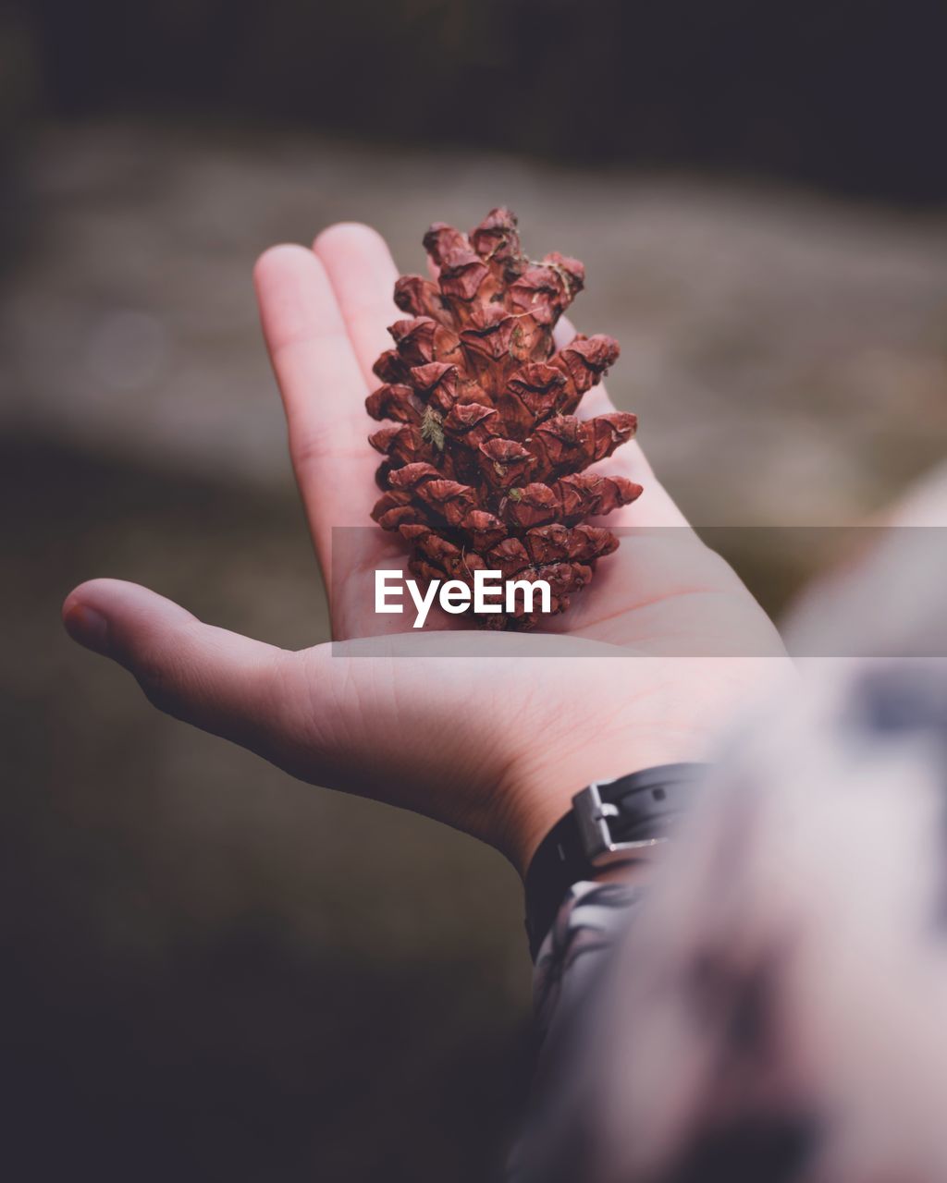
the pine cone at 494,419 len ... 4.5 inches
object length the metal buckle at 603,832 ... 0.8 inches
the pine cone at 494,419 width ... 2.9 inches
